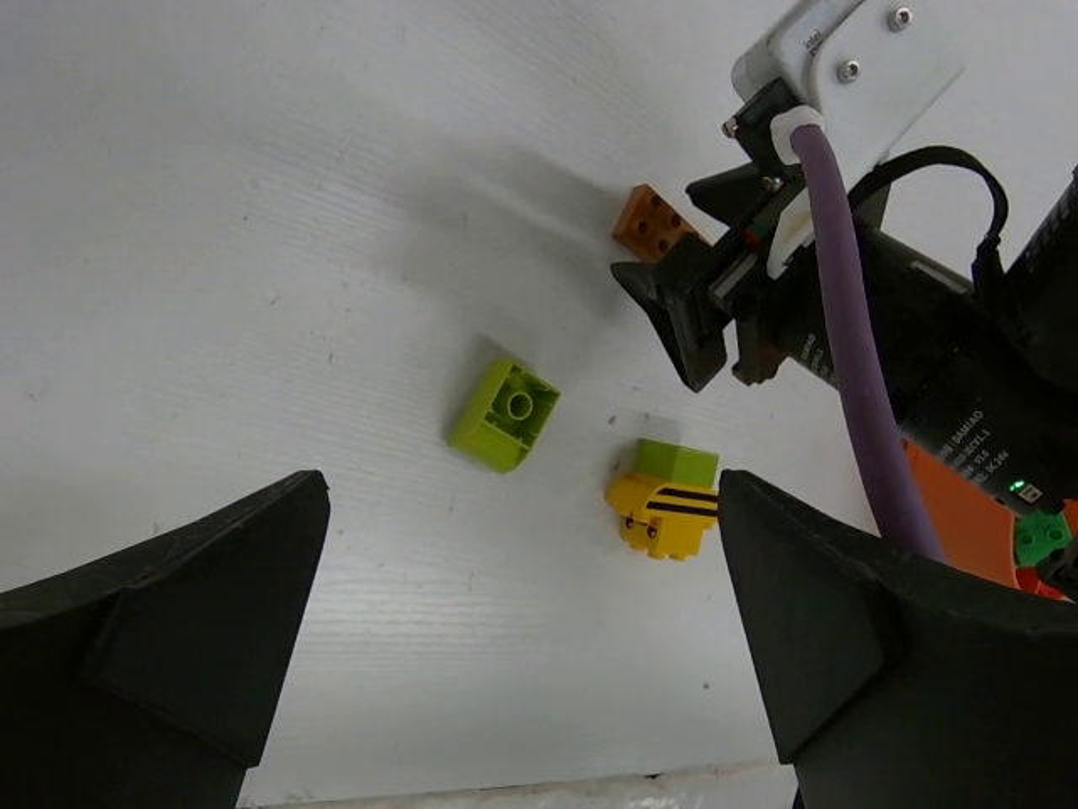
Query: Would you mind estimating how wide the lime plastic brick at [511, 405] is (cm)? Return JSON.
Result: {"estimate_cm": 4}
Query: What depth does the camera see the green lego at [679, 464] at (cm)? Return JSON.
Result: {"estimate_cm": 35}
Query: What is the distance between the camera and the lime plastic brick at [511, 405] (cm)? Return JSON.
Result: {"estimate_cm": 31}
